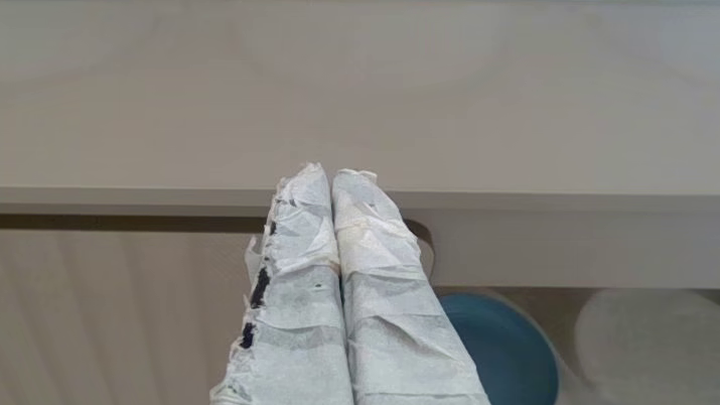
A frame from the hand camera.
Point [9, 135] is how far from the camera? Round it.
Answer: Close to 0.42 meters.
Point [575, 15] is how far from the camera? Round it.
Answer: Close to 0.60 meters.
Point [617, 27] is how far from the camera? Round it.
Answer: Close to 0.59 meters.
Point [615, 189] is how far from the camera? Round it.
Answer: Close to 0.43 meters.
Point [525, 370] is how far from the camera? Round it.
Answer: Close to 0.82 meters.
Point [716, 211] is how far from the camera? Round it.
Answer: Close to 0.44 meters.
